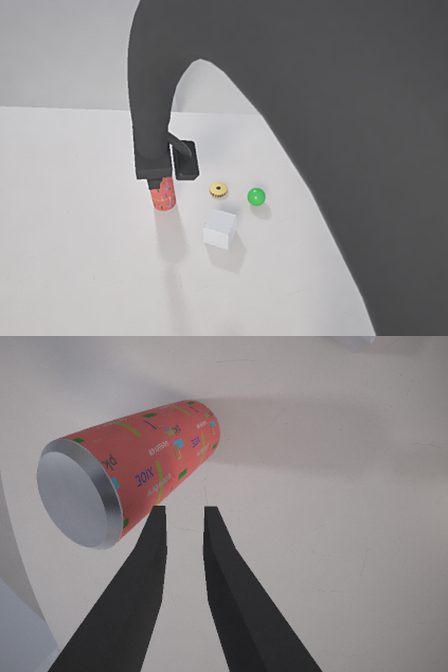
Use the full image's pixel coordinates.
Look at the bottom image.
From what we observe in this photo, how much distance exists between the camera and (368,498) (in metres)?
0.187

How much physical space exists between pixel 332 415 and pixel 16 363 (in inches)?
15.20

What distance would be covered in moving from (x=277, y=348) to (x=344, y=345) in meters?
0.050

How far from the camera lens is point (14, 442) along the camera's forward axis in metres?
0.289

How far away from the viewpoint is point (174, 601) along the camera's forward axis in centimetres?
32.3

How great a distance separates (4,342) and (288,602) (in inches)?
20.36

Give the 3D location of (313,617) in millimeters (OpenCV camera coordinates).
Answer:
(108, 133, 265)

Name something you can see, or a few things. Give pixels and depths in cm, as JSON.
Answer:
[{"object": "can", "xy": [123, 470], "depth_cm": 9.0}]

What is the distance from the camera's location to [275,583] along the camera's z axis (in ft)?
0.838

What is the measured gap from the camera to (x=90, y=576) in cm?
37.1

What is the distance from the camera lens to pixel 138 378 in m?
0.192

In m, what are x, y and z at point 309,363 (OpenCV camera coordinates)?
(0.064, -0.097, 0.153)

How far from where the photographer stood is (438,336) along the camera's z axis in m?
0.110

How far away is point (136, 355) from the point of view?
182 mm

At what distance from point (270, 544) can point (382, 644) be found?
0.763 feet
